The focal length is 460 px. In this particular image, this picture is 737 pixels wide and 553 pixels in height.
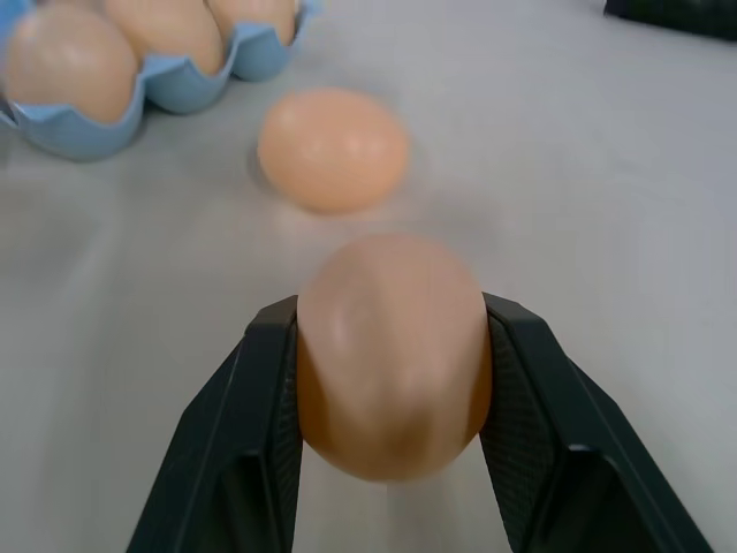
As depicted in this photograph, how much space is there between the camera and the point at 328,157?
0.147 m

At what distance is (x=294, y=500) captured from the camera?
70 millimetres

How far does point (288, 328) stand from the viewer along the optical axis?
0.252 feet

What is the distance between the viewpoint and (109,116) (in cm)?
16.1

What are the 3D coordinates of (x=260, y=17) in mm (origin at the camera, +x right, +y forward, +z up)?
(-46, 207, 118)

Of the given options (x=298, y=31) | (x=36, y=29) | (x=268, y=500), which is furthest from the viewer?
(x=298, y=31)

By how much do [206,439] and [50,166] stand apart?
16.7cm

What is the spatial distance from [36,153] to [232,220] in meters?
0.087

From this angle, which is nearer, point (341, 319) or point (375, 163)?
point (341, 319)

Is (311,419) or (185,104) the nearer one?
(311,419)

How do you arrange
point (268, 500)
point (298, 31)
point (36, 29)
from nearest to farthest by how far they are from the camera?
point (268, 500) → point (36, 29) → point (298, 31)

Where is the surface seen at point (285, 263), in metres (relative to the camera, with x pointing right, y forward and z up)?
(-0.026, 0.154, 0.004)

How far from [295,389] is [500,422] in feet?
0.112

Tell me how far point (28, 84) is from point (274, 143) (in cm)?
8.3

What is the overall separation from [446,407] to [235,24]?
19.4 cm

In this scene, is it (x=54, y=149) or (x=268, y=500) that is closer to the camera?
(x=268, y=500)

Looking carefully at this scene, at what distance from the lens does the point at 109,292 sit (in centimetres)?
14.3

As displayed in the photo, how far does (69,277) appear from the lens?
14.7 centimetres

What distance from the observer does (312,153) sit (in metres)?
0.147

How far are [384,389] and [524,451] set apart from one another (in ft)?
0.072

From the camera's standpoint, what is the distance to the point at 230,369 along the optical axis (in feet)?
0.220

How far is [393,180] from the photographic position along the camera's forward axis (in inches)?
6.34

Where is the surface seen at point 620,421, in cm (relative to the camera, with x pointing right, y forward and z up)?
(3.5, 6.1, -2.0)
